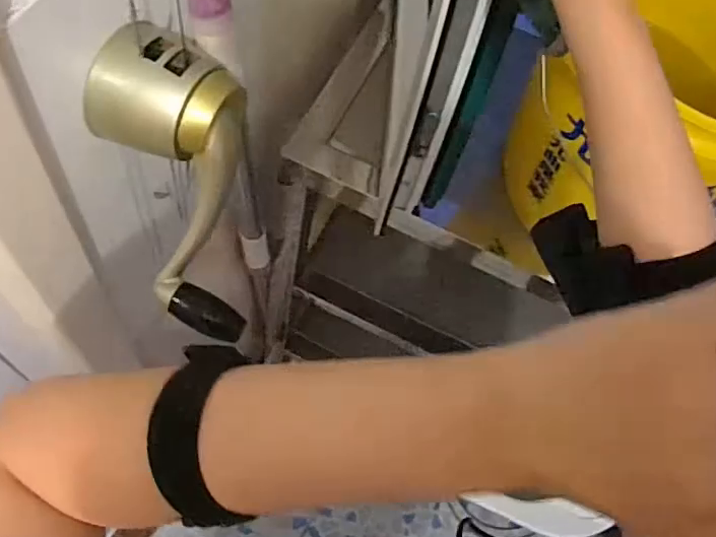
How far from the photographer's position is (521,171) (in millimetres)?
641

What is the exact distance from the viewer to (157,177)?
49.7 cm

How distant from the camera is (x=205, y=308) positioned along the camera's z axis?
40.7 cm

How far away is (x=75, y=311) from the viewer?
46.3cm

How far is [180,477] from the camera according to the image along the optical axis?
22.3 cm

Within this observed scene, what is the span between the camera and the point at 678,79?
0.54 metres

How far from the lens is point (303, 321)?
1.25 metres
